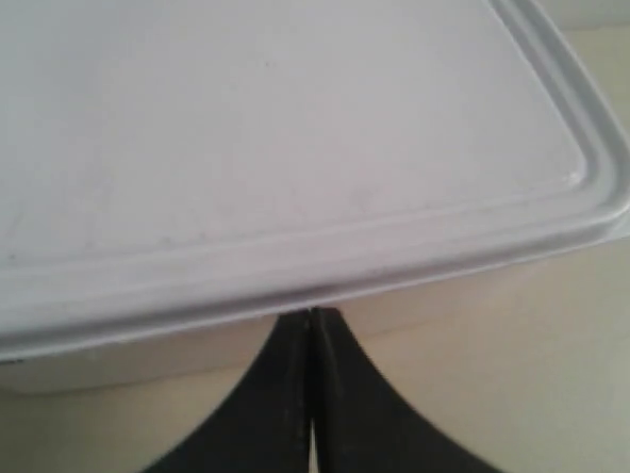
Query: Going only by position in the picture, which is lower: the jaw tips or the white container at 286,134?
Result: the jaw tips
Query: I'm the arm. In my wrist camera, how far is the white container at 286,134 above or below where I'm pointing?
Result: 43mm up
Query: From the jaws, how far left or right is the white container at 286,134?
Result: 6mm to the left
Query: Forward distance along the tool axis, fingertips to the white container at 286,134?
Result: 29mm
